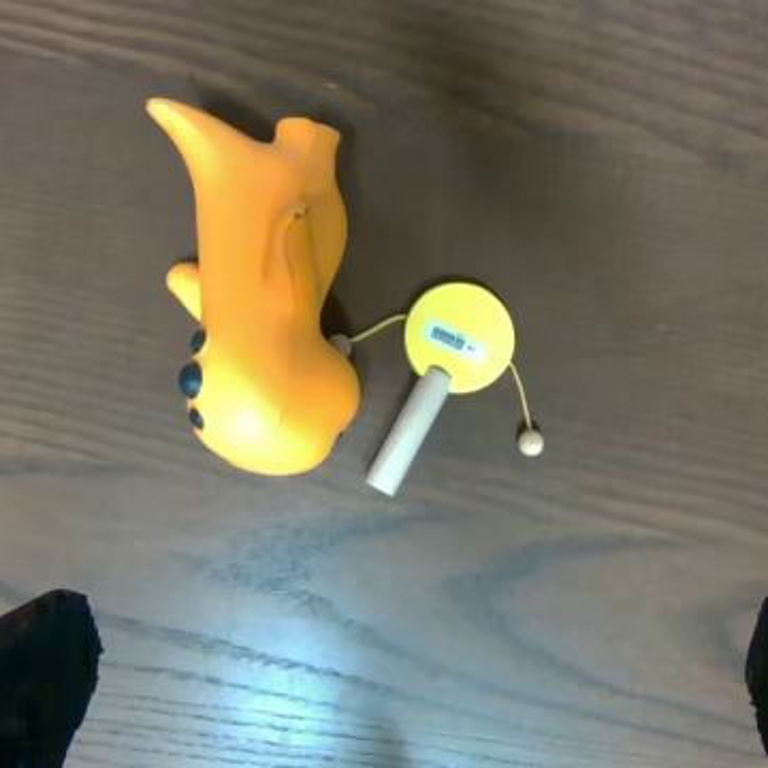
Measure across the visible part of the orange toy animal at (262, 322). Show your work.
True size ≈ 13.1 cm
Opposite edges: (244, 135), (277, 474)
Size in pixels = √((277 − 244)² + (474 − 135)²) = 341 px
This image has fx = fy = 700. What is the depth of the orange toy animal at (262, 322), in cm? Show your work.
Depth = focal length × true size ÷ size in pixels = 700 × 13.1 ÷ 341 = 26.9 cm
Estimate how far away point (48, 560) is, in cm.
30.6
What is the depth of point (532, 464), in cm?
32.1
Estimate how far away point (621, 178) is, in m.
0.332
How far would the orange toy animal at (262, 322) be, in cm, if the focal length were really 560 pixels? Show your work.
Depth = focal length × true size ÷ size in pixels = 560 × 13.1 ÷ 341 = 21.5 cm
